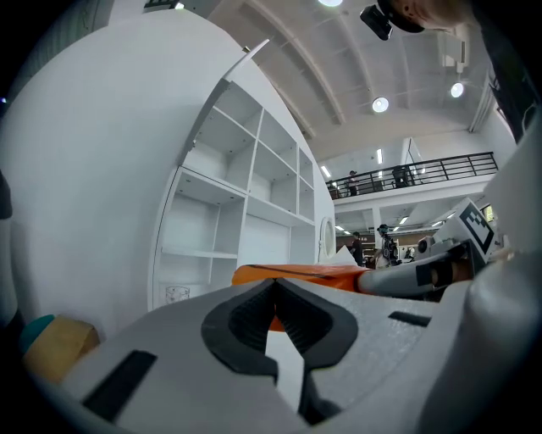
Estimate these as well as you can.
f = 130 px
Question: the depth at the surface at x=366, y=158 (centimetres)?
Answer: 448.0 centimetres

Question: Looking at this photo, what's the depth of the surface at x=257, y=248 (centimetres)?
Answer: 84.1 centimetres

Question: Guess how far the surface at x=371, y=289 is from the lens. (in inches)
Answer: 3.7 inches

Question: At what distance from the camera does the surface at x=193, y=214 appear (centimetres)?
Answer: 55.7 centimetres

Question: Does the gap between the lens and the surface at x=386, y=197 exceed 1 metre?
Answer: yes

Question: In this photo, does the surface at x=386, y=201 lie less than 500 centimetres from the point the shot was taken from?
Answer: yes

